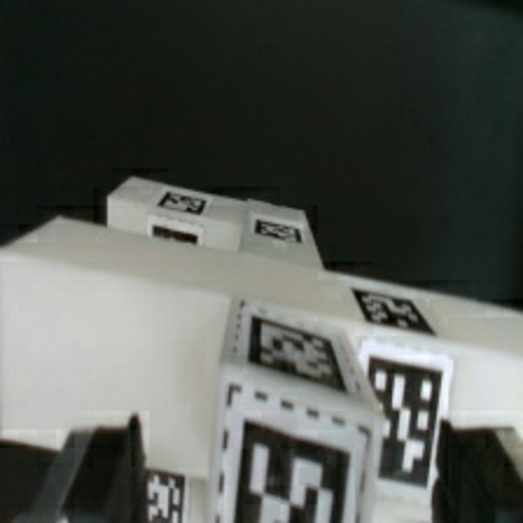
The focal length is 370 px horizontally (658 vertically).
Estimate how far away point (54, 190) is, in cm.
19.3
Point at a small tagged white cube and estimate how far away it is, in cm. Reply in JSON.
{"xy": [300, 423], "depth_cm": 7.4}
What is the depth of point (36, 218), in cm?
19.5
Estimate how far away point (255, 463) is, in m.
0.07
